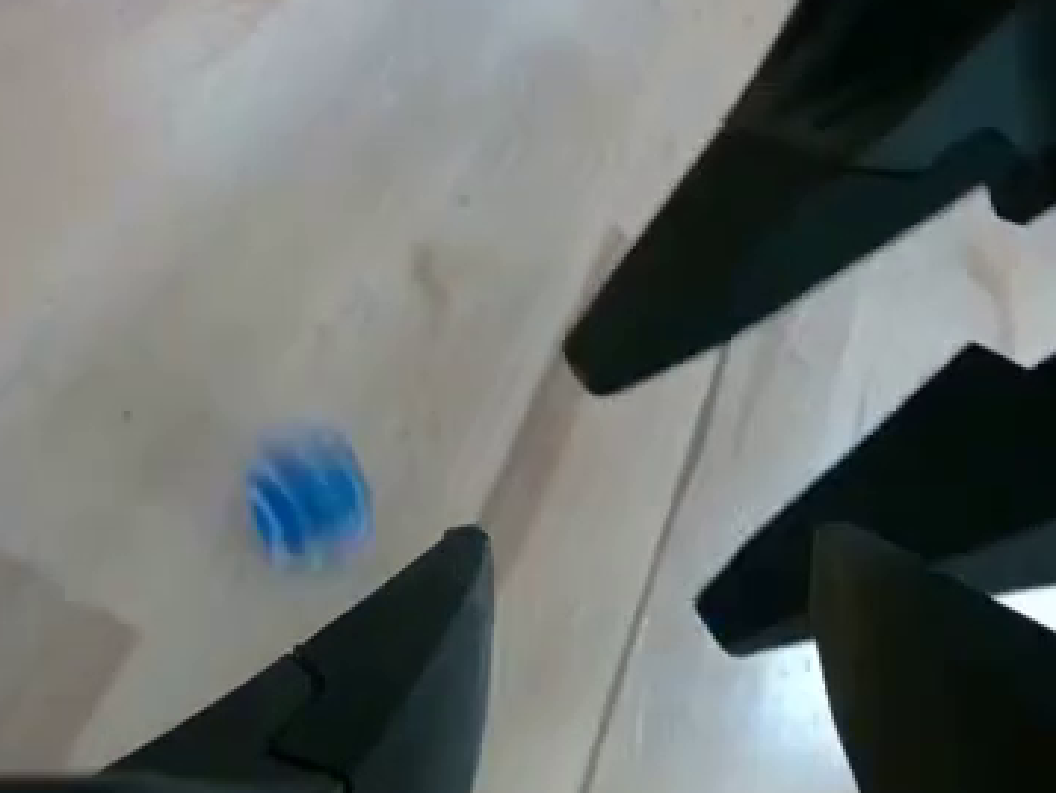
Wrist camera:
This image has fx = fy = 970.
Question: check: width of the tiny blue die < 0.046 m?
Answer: Yes

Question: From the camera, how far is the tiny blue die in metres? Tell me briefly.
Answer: About 0.168 m.

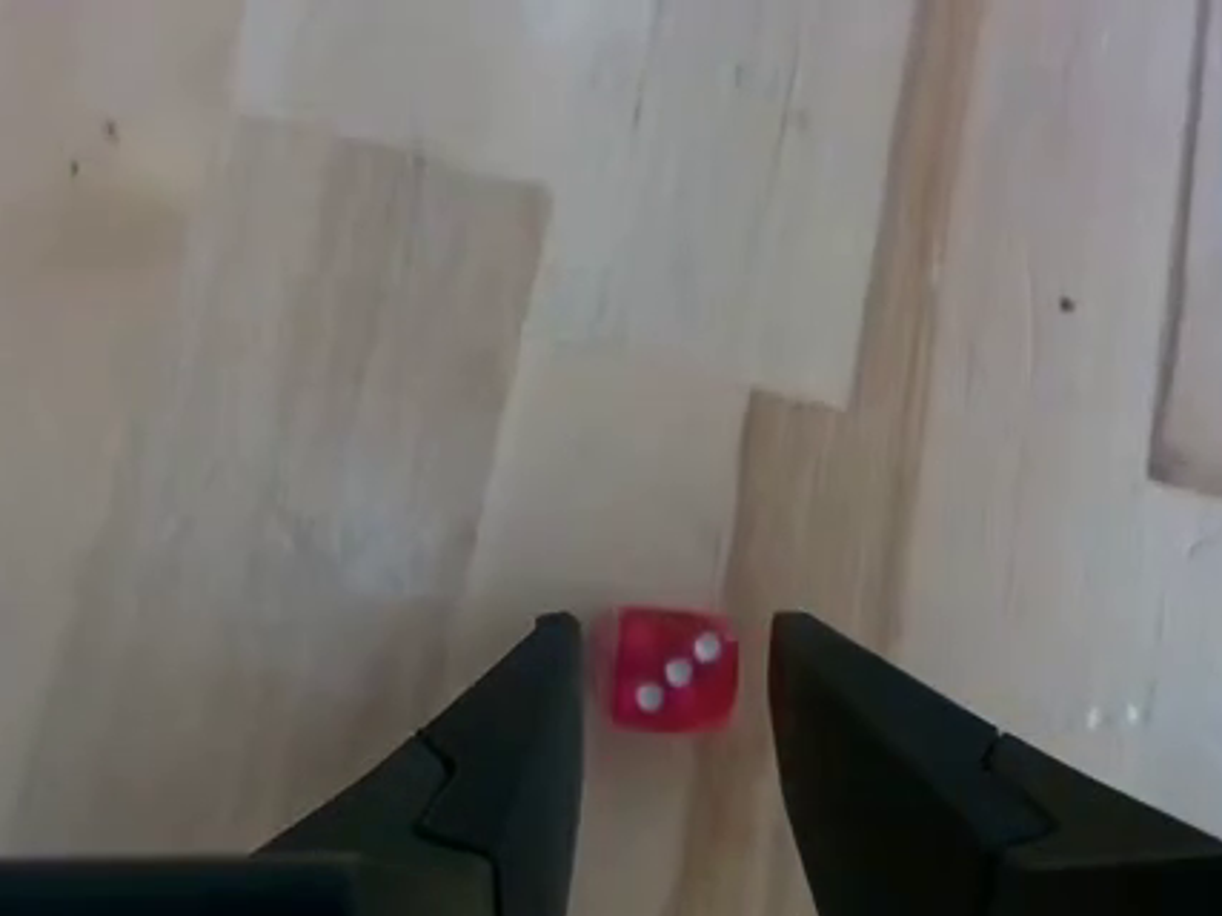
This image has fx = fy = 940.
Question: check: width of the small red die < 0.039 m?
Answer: Yes

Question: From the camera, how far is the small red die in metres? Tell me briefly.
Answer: About 0.108 m.

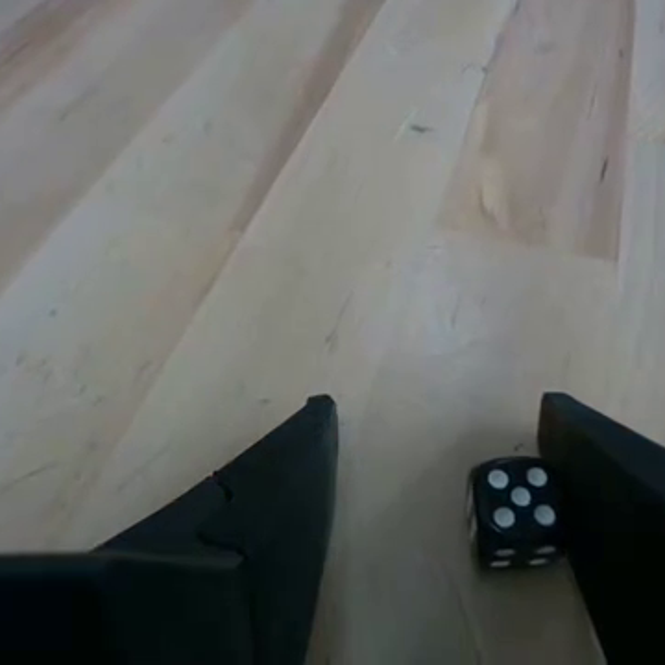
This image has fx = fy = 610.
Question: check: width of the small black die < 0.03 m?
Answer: Yes

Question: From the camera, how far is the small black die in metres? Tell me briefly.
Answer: About 0.094 m.

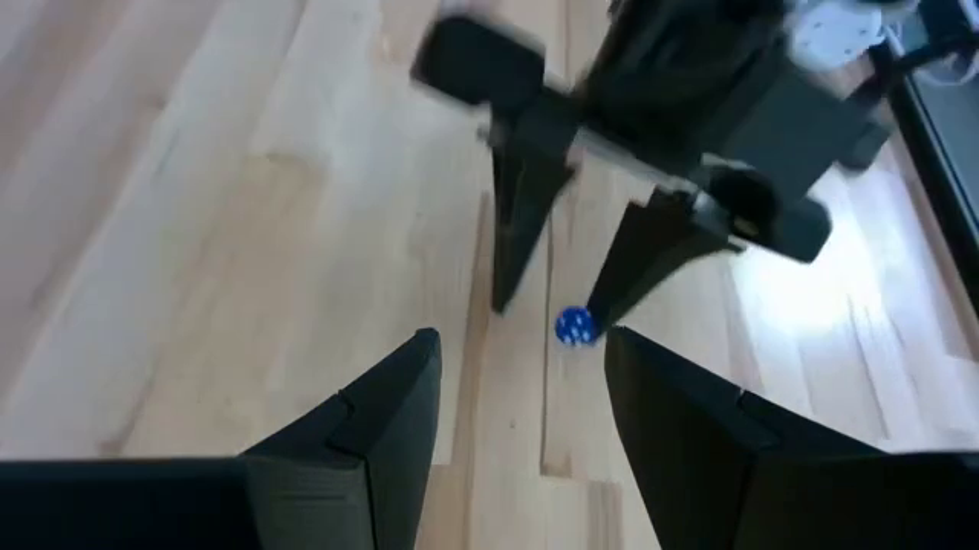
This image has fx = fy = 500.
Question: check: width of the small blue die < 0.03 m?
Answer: Yes

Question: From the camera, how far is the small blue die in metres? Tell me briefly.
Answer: About 0.231 m.

